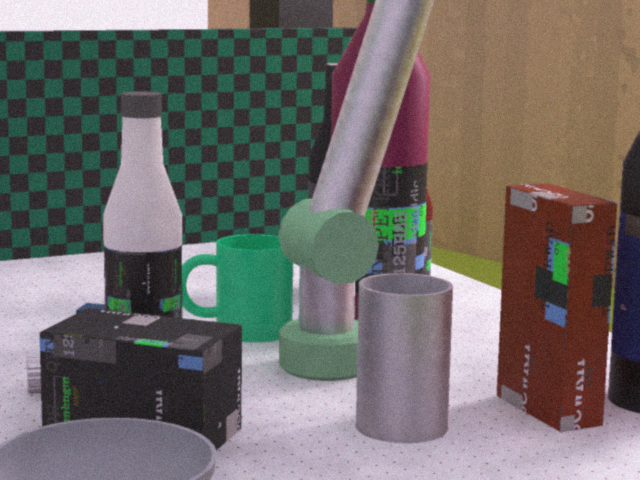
From the box located at (556, 304) to pixel (167, 120) it is sixty-nine centimetres.
As for the box located at (556, 304) and the mug located at (247, 285), the farther away is the mug.
The bottle located at (142, 219) has a depth from the camera of one hundred centimetres.
The depth of pixel (411, 209) is one hundred nineteen centimetres.
Pixel (167, 120) appears at a camera distance of one hundred fifty-three centimetres.
The Euclidean distance from the mug located at (247, 285) to pixel (23, 163) measures forty-one centimetres.
The picture puts pixel (597, 283) at a depth of ninety-six centimetres.
